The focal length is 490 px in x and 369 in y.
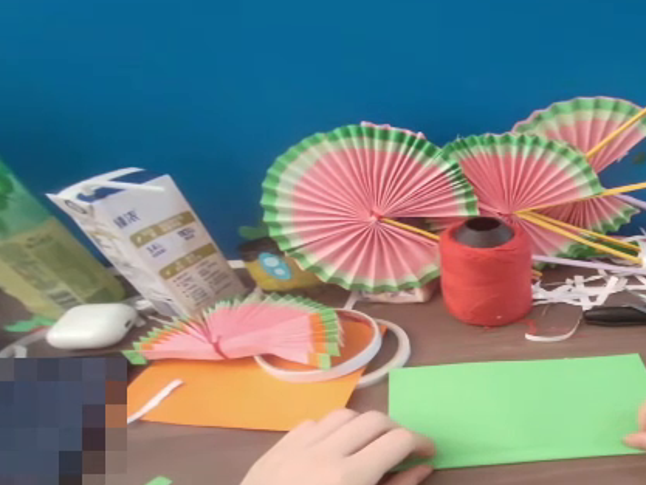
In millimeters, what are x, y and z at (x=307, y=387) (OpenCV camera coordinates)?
(-15, 121, 326)

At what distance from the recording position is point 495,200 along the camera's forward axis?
0.372 metres

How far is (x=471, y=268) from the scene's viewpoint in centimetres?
32.4

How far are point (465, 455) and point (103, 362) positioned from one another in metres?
0.269

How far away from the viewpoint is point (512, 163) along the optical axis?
35.2cm

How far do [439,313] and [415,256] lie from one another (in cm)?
6.1

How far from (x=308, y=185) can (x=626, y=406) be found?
285 millimetres

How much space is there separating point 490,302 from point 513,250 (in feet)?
0.176

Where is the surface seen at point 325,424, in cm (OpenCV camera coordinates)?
(-0.4, 11.7, 24.5)

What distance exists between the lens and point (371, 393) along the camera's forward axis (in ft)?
1.029

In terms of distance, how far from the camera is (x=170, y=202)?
0.404m

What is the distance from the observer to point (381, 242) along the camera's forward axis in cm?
38.8

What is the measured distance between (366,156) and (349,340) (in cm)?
16.1

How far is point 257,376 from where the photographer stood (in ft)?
1.140

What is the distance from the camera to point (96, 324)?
433 millimetres

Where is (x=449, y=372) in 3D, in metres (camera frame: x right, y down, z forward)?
(0.075, 0.110, 0.314)

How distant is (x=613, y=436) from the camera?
0.228m
